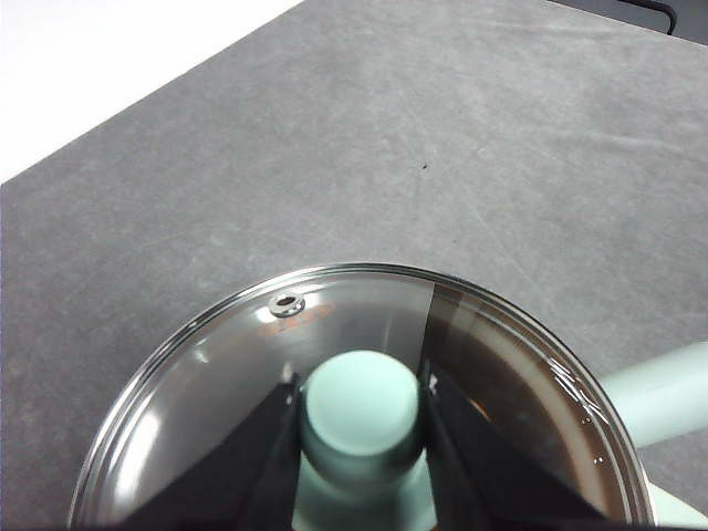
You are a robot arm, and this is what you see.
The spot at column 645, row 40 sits 23 inches from the camera.
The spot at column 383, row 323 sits 7 inches from the camera.
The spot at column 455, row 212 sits 16 inches from the camera.
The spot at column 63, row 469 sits 11 inches from the camera.
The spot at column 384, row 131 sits 19 inches from the camera.
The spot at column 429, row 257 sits 15 inches from the camera.
